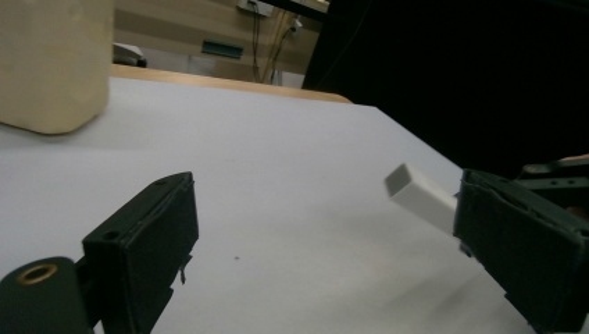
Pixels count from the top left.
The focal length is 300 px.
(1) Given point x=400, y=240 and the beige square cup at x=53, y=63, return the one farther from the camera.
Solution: Point x=400, y=240.
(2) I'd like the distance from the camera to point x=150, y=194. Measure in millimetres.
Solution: The depth is 79 mm.
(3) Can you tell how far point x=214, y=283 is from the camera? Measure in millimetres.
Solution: 186 mm from the camera.
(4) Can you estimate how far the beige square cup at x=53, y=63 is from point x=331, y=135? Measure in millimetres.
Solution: About 328 mm.
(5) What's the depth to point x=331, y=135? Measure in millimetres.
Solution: 446 mm from the camera.
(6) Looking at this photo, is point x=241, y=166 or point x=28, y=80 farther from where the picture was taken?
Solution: Point x=241, y=166, it's more distant.
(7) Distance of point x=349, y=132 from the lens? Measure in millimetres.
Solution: Its depth is about 484 mm.
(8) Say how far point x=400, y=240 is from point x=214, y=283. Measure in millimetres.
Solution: About 187 mm.
